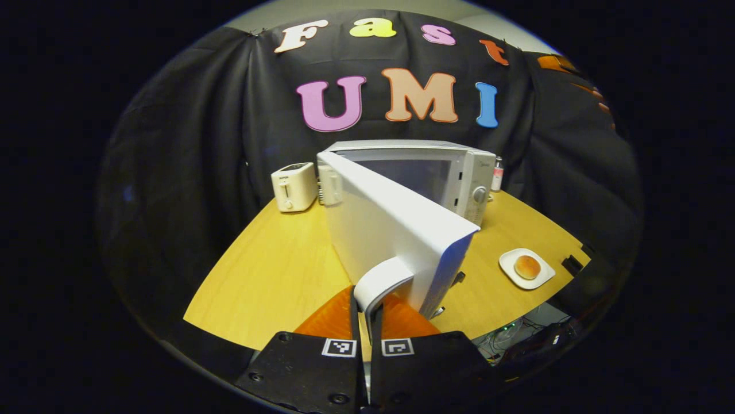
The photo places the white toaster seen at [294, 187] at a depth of 558 mm.
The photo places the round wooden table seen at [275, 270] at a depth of 344 mm.
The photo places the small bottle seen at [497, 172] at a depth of 656 mm.
